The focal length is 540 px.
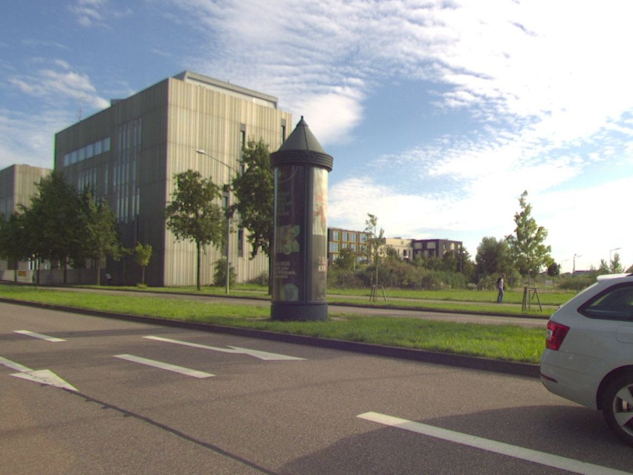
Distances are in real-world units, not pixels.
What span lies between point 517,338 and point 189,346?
6.32 meters

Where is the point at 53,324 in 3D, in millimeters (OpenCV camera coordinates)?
(-7316, 2424, 16371)

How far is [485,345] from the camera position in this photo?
8656 millimetres

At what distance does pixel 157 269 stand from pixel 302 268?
179 ft

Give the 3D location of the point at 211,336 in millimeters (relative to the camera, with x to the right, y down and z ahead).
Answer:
(-2362, 2218, 12832)

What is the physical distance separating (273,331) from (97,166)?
2996 inches

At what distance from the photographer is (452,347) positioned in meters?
8.39

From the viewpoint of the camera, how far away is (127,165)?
243ft

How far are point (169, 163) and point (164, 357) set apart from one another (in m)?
58.7

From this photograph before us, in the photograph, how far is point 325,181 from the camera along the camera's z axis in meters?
14.8

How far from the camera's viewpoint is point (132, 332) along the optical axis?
13.9 metres

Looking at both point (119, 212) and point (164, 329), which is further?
point (119, 212)

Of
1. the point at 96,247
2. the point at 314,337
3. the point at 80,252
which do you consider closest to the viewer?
the point at 314,337

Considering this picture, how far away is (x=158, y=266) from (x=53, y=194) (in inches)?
554

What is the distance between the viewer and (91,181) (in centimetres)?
8237

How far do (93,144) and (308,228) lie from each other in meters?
76.2

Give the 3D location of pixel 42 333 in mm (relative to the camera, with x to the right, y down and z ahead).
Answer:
(-6607, 2287, 14190)

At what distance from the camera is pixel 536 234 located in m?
23.3

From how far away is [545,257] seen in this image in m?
22.9

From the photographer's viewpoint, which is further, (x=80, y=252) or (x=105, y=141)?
(x=105, y=141)

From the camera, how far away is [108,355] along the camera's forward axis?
10048 millimetres

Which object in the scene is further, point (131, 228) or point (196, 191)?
point (131, 228)

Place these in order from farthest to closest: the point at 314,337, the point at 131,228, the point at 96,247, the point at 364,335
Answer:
1. the point at 131,228
2. the point at 96,247
3. the point at 314,337
4. the point at 364,335
